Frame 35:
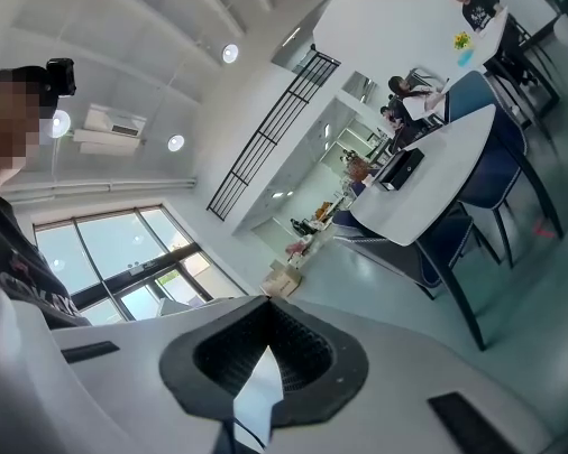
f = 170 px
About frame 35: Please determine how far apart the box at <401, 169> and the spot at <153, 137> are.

Best guess: 5.71 metres.

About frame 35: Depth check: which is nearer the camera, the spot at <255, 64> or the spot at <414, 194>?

The spot at <414, 194>, it seems.

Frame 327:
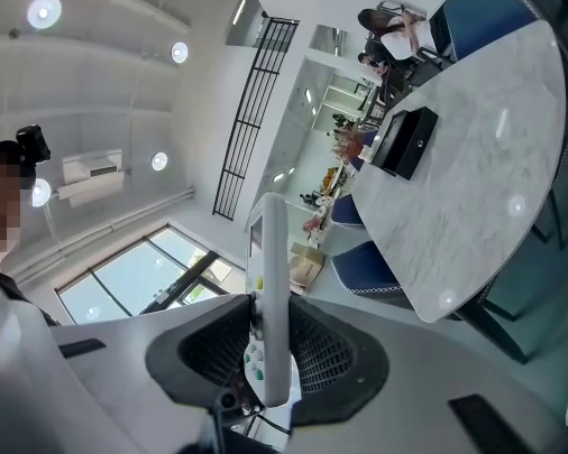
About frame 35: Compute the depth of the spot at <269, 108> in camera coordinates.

Depth: 4.19 metres.

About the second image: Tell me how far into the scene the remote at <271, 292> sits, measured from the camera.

It's 0.10 metres away.

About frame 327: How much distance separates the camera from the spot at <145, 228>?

Roughly 3.83 metres from the viewpoint.

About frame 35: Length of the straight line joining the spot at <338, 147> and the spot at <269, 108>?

About 3.11 metres apart.

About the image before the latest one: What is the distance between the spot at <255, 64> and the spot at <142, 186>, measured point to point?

I get 4.95 metres.

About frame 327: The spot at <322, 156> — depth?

5.77 metres from the camera.

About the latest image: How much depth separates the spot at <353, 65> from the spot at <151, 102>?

That's about 0.43 metres.

